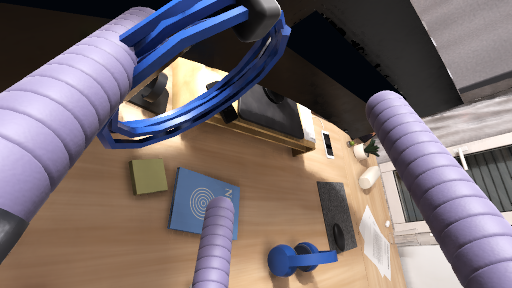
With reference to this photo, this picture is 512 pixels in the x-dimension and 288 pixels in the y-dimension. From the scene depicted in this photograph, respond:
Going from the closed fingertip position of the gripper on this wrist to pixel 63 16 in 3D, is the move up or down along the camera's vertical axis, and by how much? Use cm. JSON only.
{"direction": "up", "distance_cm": 12.0}

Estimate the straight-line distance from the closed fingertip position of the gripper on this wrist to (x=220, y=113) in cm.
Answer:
58.8

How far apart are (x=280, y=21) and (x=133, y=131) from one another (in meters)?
0.075

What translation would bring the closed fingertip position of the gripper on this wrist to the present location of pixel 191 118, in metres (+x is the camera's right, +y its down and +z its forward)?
(-0.033, -0.003, 0.012)

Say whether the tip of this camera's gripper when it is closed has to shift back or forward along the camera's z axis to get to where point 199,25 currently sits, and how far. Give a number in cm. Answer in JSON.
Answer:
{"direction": "back", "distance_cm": 6.3}

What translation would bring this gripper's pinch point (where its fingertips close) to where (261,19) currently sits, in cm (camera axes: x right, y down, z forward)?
(0.3, -2.5, -5.8)

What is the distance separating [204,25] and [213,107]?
0.264 ft

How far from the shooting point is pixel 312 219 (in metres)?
1.107

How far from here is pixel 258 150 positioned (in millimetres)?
984

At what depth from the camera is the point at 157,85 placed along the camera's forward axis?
649 millimetres

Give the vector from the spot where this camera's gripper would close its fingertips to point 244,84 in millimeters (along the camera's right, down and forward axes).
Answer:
(-4, -21, 11)

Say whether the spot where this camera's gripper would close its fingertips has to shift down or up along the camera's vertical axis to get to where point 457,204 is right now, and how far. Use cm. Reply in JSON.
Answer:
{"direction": "down", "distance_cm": 2.7}

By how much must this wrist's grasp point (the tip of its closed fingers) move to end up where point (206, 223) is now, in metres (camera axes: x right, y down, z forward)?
(-0.025, 0.054, 0.013)

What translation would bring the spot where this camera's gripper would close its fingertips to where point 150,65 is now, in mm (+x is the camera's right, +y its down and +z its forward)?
(-27, -10, -64)

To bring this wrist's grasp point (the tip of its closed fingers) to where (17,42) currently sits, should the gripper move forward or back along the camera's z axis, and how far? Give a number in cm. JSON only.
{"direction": "forward", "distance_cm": 16.7}

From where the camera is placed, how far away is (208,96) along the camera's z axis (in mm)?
157

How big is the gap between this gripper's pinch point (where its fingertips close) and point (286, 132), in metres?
0.774

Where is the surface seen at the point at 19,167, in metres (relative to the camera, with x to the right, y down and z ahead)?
(-0.034, 0.003, 0.041)

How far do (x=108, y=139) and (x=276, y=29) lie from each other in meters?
0.076

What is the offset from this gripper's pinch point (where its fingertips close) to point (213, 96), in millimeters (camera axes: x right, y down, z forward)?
(-22, -15, 16)
